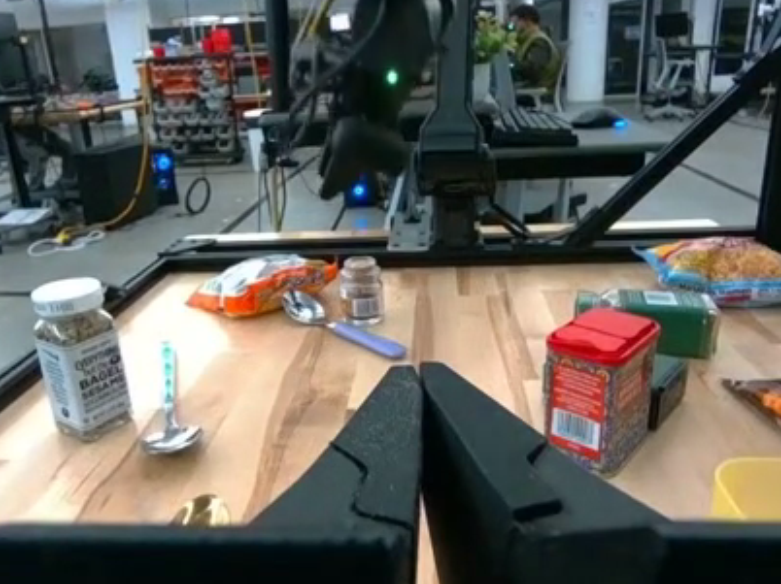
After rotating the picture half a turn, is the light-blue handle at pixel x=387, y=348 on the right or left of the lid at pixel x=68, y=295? left
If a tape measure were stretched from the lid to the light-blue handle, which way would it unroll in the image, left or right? right
